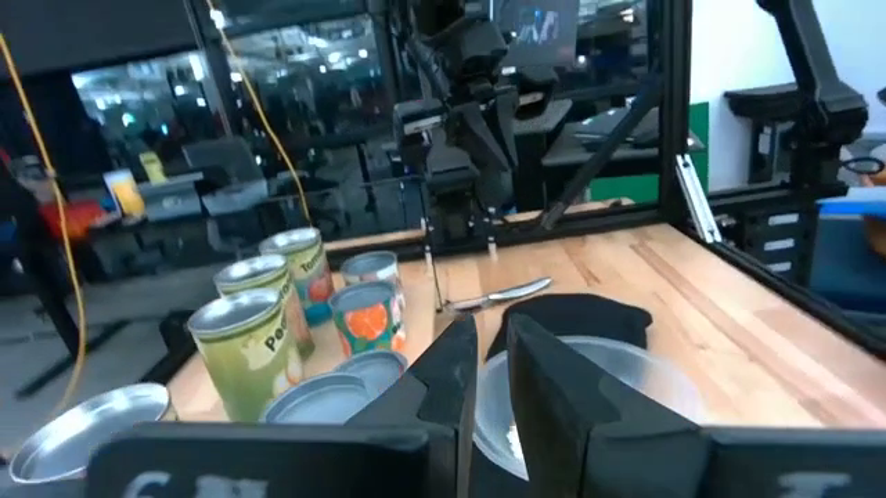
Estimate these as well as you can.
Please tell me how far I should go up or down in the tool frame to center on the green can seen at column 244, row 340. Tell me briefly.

Go 0.113 m down.

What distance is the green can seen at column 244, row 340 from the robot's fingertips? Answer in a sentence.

The separation between the fingertips and the green can seen at column 244, row 340 measures 0.265 m.

